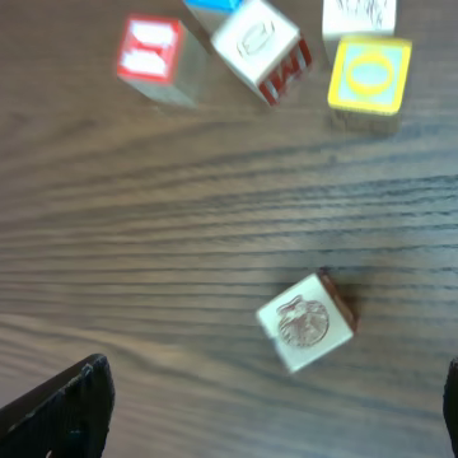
Query: Tell me if the white block located at (377, 23) is on the right or left side of the gripper as shown in the photo.
(A) right
(B) left
Result: A
Query: On screen, must the pale wooden cube located at (307, 319) move down or up to reach the white block located at (377, 23)?
(A) down
(B) up
Result: B
Query: With the gripper fixed, is moving the yellow-faced wooden cube located at (372, 64) to the right what it would take to align them?
(A) Yes
(B) No
Result: B
